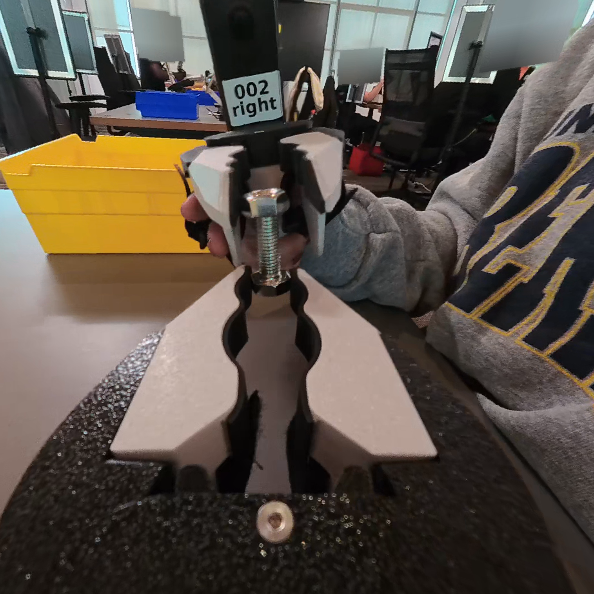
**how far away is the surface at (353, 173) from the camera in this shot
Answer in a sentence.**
The surface at (353, 173) has a depth from the camera of 392.4 centimetres.

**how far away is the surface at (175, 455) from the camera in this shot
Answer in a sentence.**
The surface at (175, 455) has a depth from the camera of 6.1 centimetres.

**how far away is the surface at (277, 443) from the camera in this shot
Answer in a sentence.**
The surface at (277, 443) has a depth from the camera of 18.9 centimetres.

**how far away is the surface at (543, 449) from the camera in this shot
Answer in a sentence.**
The surface at (543, 449) has a depth from the camera of 18.1 centimetres.

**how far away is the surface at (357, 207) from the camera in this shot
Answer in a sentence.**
The surface at (357, 207) has a depth from the camera of 27.4 centimetres.

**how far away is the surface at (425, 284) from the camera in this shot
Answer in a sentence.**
The surface at (425, 284) has a depth from the camera of 29.9 centimetres.

